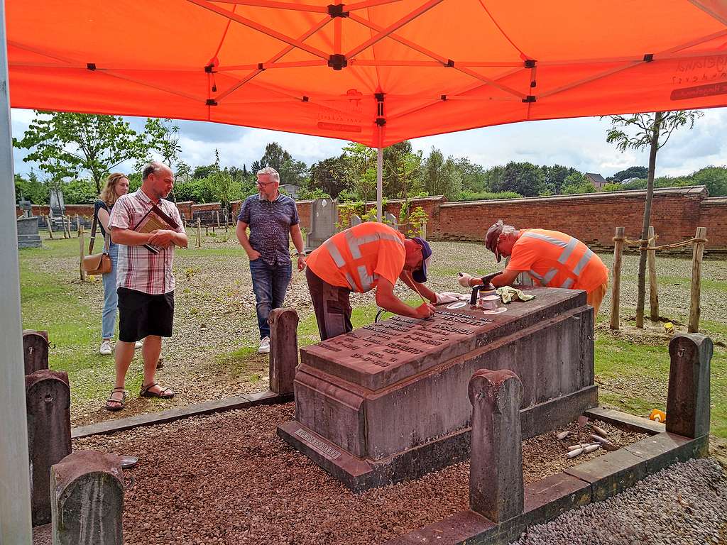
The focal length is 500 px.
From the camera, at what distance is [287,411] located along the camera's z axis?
4.04 meters

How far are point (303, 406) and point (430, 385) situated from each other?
93cm

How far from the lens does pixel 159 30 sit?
12.5 feet

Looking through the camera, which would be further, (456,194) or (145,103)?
(456,194)

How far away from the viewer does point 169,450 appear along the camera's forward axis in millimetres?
3346

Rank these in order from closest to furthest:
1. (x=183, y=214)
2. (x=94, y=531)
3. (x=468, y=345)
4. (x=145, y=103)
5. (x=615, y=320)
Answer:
1. (x=94, y=531)
2. (x=468, y=345)
3. (x=145, y=103)
4. (x=615, y=320)
5. (x=183, y=214)

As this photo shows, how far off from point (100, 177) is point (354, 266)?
45.9 feet

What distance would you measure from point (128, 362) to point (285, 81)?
2942mm

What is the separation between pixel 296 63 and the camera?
3928 millimetres

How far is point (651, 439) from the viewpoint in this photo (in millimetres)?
3307

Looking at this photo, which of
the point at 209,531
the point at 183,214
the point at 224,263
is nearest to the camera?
the point at 209,531

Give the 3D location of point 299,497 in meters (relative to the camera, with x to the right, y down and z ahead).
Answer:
(-0.35, 1.25, 2.78)

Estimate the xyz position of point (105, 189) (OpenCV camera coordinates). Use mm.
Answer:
(-2752, -882, 5332)

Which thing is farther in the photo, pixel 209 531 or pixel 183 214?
pixel 183 214

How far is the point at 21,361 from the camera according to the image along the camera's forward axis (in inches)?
61.8

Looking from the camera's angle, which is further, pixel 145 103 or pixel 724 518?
pixel 145 103

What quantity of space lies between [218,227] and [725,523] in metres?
33.7

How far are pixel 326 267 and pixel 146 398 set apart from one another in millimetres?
2150

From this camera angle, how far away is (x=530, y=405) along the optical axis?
11.4 ft

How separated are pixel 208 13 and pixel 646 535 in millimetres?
4381

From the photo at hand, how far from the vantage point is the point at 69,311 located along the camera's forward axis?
853 cm

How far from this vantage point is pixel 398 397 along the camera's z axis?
287 cm

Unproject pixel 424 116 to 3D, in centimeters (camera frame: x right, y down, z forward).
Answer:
(65, -165, 531)
